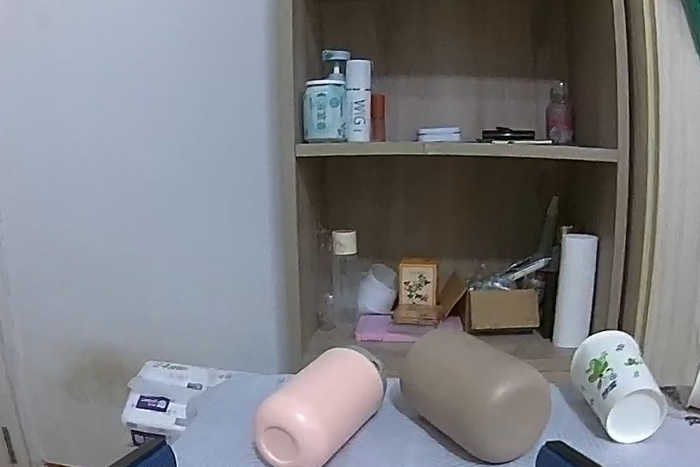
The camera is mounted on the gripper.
Suppose you stand behind the camera facing the same way. Which shoulder, right or left, is the plain grey-brown cup closer to? Answer in JSON.
=> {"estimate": "right"}
To decrease the gap between the plain grey-brown cup and the pink bottle @ (332,397) by moving only the plain grey-brown cup, do I sweep it left or right in the image? Answer in JSON.
=> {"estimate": "left"}
